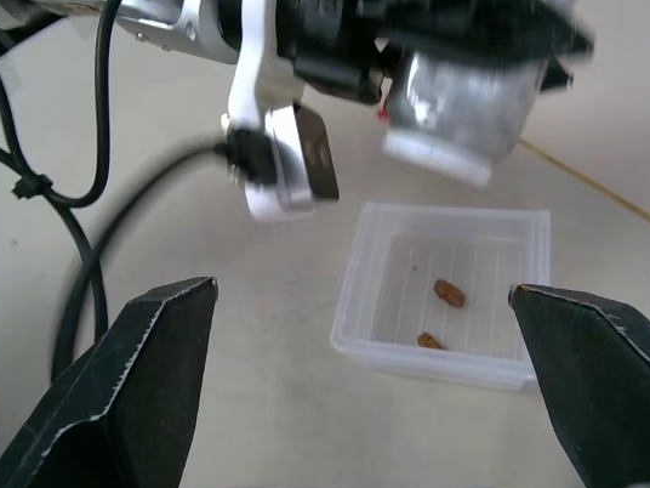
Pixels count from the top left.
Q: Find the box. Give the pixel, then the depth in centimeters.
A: (444,294), 27.3 cm
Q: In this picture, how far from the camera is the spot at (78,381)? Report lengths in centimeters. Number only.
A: 6.1
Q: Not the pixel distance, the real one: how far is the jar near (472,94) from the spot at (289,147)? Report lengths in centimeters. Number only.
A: 6.8
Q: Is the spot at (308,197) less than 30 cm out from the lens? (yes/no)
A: Yes
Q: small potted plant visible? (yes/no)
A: No
